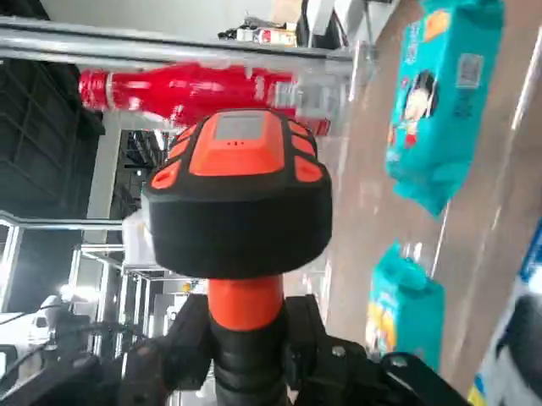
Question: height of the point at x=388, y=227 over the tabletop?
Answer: It's 0 millimeters up.

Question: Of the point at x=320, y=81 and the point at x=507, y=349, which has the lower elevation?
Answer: It's the point at x=507, y=349.

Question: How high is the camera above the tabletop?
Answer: It's 244 millimeters up.

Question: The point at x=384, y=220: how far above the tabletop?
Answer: Its height is 0 millimeters.

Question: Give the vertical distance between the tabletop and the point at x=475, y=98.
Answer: Its height is 108 millimeters.

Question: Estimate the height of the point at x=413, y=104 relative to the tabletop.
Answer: Its height is 133 millimeters.

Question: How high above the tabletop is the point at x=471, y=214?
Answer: It's 66 millimeters up.

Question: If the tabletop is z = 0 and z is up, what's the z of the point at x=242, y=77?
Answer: Its height is 229 millimeters.

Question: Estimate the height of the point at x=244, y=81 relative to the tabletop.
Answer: Its height is 227 millimeters.

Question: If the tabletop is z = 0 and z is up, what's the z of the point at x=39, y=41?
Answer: It's 521 millimeters up.

